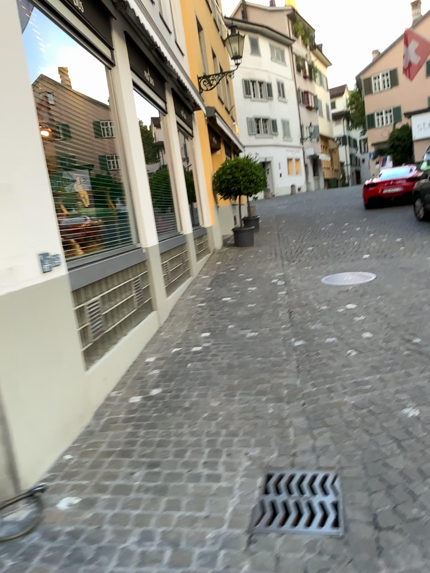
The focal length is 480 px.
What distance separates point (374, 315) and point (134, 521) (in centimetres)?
337

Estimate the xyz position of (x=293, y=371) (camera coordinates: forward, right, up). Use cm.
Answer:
(374, 62, -72)

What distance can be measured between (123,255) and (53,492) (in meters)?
2.51

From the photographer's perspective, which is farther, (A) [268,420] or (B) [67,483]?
(A) [268,420]

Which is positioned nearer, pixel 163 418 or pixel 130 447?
pixel 130 447

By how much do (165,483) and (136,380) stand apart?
61.1 inches

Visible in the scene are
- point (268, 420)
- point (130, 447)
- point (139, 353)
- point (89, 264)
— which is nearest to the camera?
point (130, 447)

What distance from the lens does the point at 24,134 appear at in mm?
2754

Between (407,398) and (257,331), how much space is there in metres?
1.96

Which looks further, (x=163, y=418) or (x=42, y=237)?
(x=163, y=418)

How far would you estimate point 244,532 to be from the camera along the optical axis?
2.02m

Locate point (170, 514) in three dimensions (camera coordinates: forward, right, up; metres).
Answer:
(2.16, -0.20, -1.07)

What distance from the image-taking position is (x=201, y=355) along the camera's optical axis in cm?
430

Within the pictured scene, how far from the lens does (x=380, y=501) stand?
211cm

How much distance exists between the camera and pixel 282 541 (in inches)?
76.9

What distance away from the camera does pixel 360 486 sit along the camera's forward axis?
2.24m

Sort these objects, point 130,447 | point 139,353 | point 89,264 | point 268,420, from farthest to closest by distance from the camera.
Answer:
point 139,353, point 89,264, point 268,420, point 130,447

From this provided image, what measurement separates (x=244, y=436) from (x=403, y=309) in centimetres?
272

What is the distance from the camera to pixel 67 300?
3109 millimetres

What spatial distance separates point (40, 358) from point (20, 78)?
1642mm

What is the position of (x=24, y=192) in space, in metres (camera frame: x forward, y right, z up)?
(2.75, -1.09, 0.51)

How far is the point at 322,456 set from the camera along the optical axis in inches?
100.0

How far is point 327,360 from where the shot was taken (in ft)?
12.7
